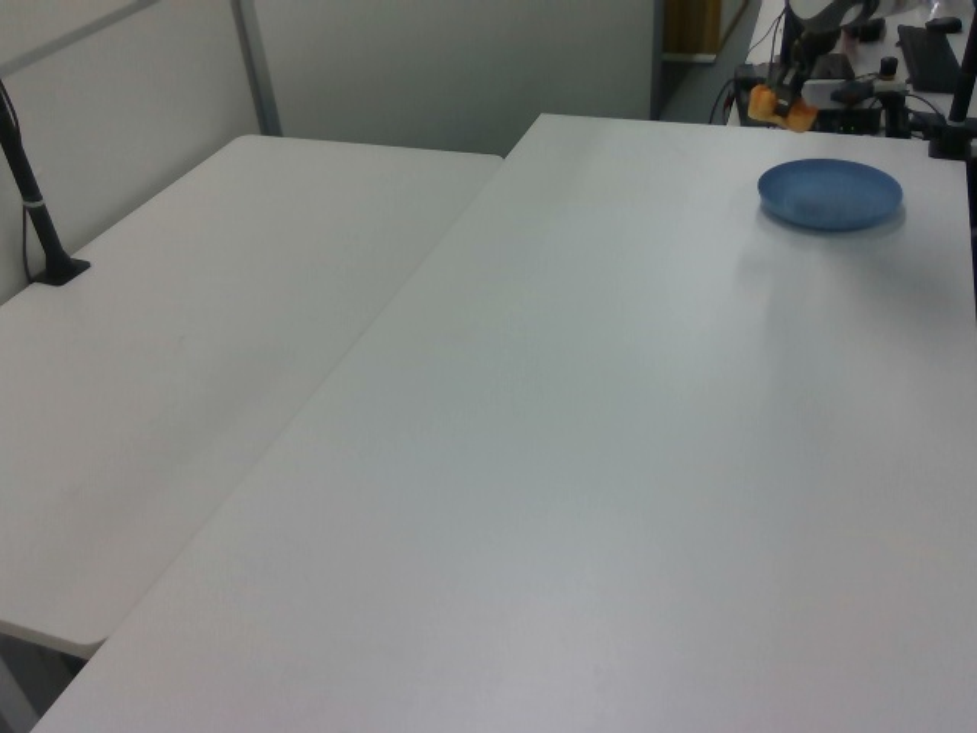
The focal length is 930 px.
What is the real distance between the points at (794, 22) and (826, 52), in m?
0.068
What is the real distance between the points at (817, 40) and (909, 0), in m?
0.160
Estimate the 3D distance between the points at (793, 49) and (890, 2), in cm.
19.4
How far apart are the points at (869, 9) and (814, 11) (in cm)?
7.2
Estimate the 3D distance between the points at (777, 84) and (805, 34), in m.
0.079
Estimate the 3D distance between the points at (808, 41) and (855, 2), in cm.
22.5
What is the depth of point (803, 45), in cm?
133.7
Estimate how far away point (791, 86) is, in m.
1.367
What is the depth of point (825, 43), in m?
1.332
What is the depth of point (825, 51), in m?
1.344
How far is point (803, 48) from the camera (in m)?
1.341
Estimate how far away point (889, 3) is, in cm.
116.9
